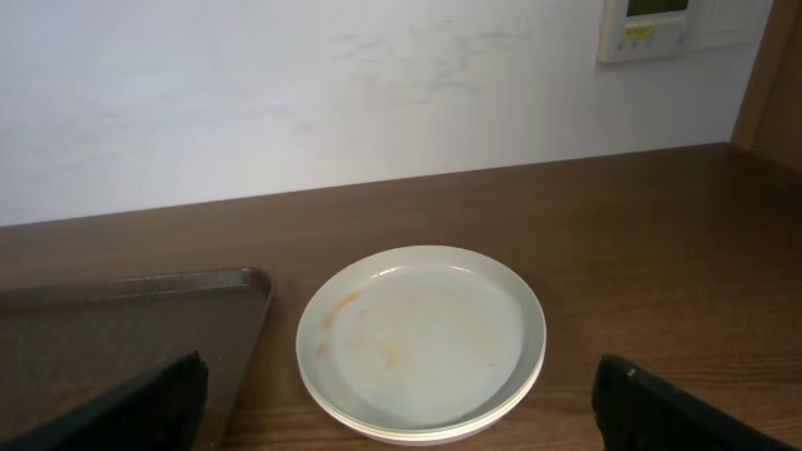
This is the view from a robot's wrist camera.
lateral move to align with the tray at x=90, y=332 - left: 28.8 centimeters
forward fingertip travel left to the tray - 22.6 centimeters
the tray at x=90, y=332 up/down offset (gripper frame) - down: 17.7 centimeters
